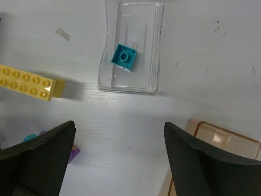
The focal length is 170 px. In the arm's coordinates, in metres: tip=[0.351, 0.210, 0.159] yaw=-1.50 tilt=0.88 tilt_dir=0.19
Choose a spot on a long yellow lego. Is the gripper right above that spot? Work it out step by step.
Long yellow lego: at (23, 80)
Going straight down, the gripper lands at: (135, 114)
Gap right in the image ~ -0.151 m
Gap up in the image ~ 0.052 m
Image right, in the arm's axes = (cos(yaw), sin(yaw)) = (cos(-1.50), sin(-1.50)) = (0.071, -0.997)
Image up, in the arm's axes = (-sin(yaw), cos(yaw)) = (0.997, 0.071)
Move = gap right * image right + gap up * image up = -0.151 * (0.071, -0.997) + 0.052 * (0.997, 0.071) = (0.041, 0.154) m
Goal = tip + move = (0.351, 0.210) + (0.041, 0.154) = (0.392, 0.364) m
Distance to move = sqrt(0.041**2 + 0.154**2) = 0.159 m
Lined up (within 0.02 m)? 0.159 >= 0.02, so no
